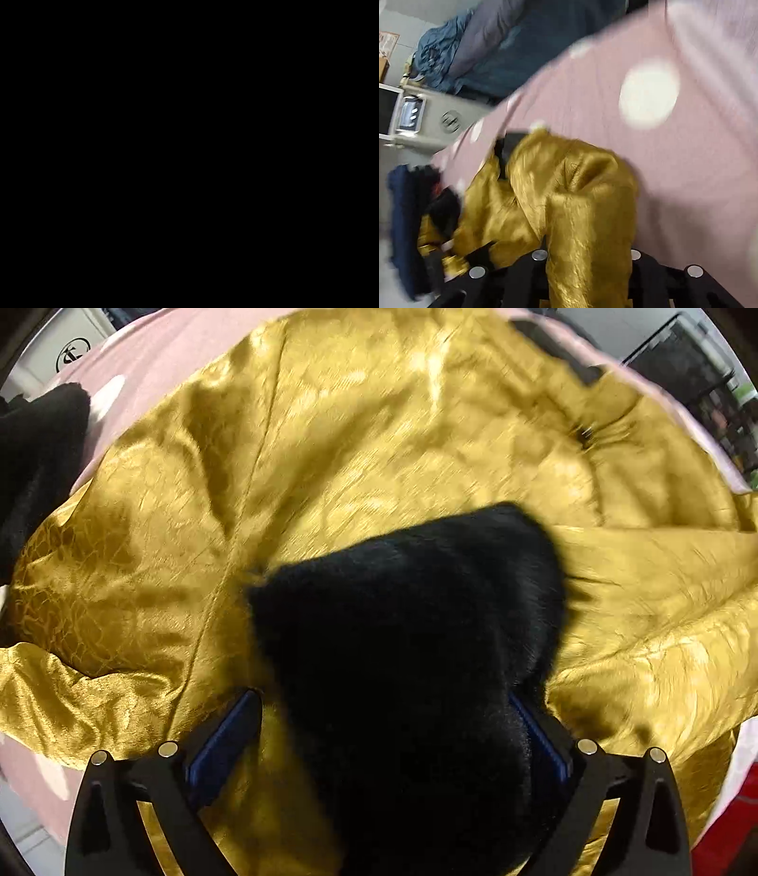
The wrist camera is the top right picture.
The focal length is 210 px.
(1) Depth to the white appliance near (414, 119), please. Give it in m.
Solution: Approximately 1.060 m.
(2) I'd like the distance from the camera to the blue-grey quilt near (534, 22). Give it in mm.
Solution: Approximately 673 mm.
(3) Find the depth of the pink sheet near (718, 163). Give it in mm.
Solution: Approximately 131 mm.
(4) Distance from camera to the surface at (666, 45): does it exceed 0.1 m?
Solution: Yep.
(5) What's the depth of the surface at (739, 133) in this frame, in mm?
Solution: Approximately 118 mm.
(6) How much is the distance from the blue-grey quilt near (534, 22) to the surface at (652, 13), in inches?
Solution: Approximately 24.9 in.
